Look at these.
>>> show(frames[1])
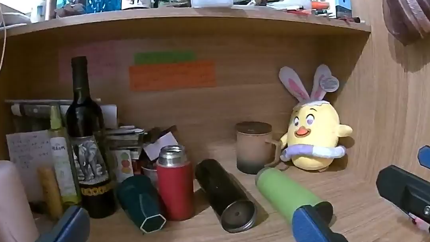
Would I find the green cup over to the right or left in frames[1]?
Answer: left
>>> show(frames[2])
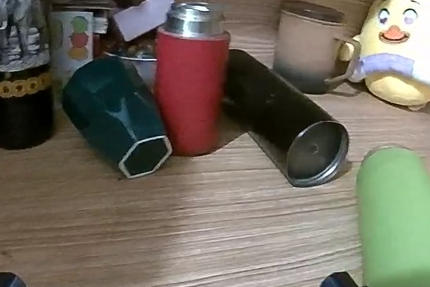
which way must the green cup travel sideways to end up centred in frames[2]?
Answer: right
